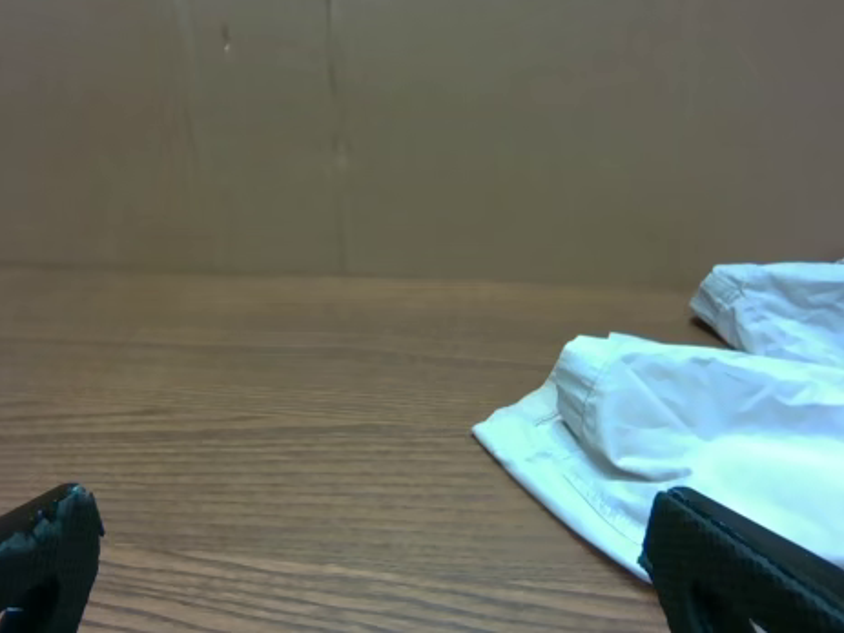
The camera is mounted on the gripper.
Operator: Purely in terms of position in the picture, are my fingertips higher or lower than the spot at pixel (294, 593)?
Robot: In the picture, the fingertips appear higher than the spot at pixel (294, 593).
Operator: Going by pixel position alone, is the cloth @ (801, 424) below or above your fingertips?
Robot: In the frame, the cloth @ (801, 424) is above the fingertips.
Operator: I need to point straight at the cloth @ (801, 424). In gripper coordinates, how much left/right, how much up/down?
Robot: To line the gripper up with the cloth @ (801, 424) in its own frame, it should move 24.5 cm to the right and 13.2 cm down.
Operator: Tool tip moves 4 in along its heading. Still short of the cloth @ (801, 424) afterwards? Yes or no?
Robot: yes
